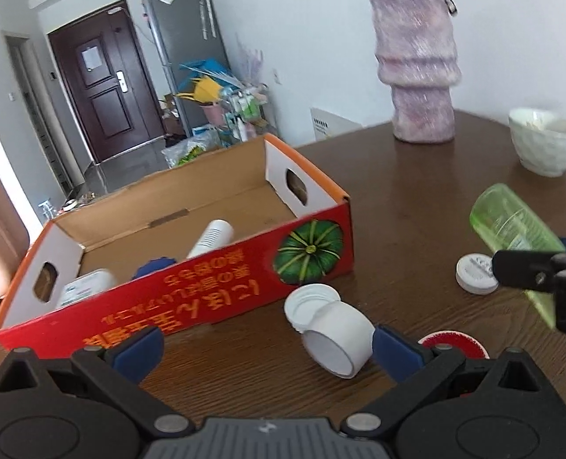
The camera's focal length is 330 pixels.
Let me check the distance from the small white round cap located at (475,274) to the white jar located at (337,337). 0.137 m
Please give distance of the white container located at (88,286) from the white tube located at (212,238). 0.128 m
Can you tell how far the small white round cap located at (475,274) is from the camera? 0.228 m
What is the direct line distance between the bottle located at (510,229) and the red cardboard box located at (183,302)? 0.219 m
Report the depth value at the red cardboard box located at (183,302). 0.232 m
how far is point (12,264) from point (194,356) in real life 0.357 m
Judging from the image, how far is point (498,316) from point (522,89)? 0.488 m
